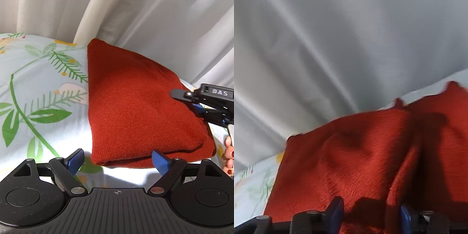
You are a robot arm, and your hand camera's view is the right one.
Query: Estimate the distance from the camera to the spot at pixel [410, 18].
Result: Roughly 11.1 inches
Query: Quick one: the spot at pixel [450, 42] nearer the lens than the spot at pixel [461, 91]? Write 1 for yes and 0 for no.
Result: 0
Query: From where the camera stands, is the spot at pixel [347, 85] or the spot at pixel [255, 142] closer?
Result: The spot at pixel [347, 85]
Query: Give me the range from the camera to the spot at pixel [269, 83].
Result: Roughly 13.9 inches
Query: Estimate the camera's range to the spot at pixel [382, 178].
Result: Roughly 5.4 inches
